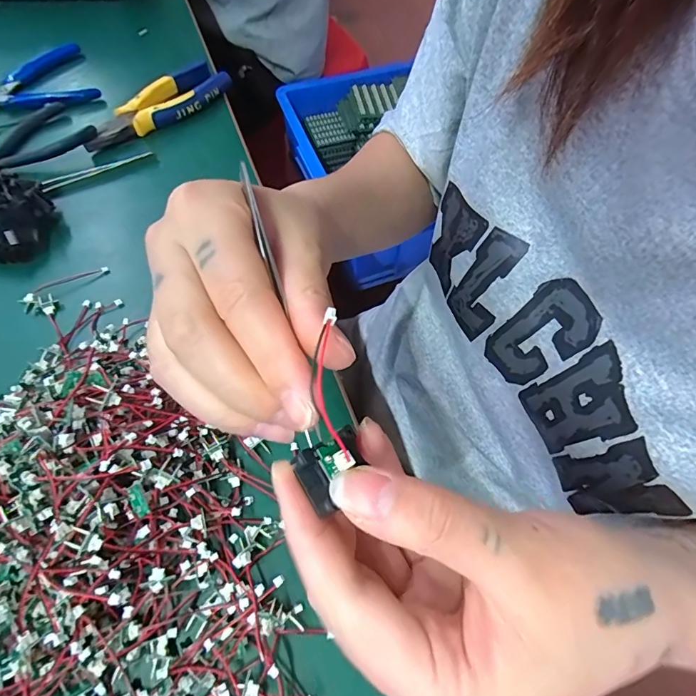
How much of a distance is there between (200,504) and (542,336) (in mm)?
219

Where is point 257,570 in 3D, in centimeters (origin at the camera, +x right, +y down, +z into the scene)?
(-5.1, 12.5, 24.5)

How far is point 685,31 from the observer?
0.435ft

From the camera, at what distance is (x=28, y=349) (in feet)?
1.236

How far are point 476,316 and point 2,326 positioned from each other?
1.249 feet

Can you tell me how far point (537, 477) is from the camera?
286 millimetres

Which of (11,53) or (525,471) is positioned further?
(11,53)

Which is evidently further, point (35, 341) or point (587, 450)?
point (35, 341)

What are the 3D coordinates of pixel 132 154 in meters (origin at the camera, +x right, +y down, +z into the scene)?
(-0.201, -0.181, 0.386)

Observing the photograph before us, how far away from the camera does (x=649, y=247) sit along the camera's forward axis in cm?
16.3

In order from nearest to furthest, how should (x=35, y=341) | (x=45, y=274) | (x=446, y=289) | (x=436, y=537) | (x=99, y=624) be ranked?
(x=436, y=537)
(x=99, y=624)
(x=446, y=289)
(x=45, y=274)
(x=35, y=341)

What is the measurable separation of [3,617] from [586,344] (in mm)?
318

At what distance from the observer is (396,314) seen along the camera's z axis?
0.416 m

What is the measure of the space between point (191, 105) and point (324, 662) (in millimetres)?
468

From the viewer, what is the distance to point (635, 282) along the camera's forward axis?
182 mm

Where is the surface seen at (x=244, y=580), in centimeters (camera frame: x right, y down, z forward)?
(-5.7, 12.7, 23.9)

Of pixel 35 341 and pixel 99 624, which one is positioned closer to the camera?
pixel 99 624

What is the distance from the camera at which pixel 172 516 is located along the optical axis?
240mm

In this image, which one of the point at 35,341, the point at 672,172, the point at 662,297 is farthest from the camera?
the point at 35,341

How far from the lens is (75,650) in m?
0.206

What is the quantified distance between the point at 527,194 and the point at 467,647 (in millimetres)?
199

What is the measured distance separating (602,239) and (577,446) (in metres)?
0.113

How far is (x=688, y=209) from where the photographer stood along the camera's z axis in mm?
147
